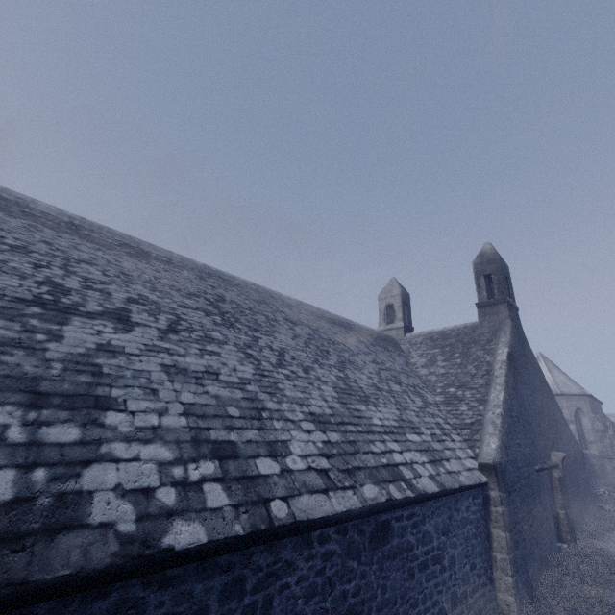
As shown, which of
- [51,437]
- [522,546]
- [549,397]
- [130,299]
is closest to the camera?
[51,437]

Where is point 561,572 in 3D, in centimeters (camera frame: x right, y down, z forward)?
(721, 751, 872)

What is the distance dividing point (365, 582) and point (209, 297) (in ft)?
23.3

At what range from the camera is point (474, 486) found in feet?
23.5

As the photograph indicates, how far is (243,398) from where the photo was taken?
5258 mm

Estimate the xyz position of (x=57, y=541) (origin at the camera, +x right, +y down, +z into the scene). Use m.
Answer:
(-1.93, 1.80, 2.37)

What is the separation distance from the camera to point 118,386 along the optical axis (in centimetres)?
403

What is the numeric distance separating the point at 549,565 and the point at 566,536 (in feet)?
9.56

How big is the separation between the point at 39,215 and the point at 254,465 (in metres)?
8.38

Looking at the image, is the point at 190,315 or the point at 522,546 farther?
the point at 522,546

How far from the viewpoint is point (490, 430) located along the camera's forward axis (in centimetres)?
889

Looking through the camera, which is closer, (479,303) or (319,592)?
(319,592)

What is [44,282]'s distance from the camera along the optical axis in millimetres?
5293

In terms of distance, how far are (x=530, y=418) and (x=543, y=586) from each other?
18.2ft

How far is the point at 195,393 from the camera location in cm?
471

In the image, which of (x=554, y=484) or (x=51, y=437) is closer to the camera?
(x=51, y=437)

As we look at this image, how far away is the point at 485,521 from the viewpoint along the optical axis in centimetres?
755

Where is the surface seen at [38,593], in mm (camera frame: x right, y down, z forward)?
(-1868, 1988, 2139)

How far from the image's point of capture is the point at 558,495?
38.7 ft

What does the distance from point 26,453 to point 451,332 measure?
53.8 ft

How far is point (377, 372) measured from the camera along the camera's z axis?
10609 millimetres

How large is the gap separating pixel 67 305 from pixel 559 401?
123 feet

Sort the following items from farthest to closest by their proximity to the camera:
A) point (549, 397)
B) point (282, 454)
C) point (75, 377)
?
1. point (549, 397)
2. point (282, 454)
3. point (75, 377)
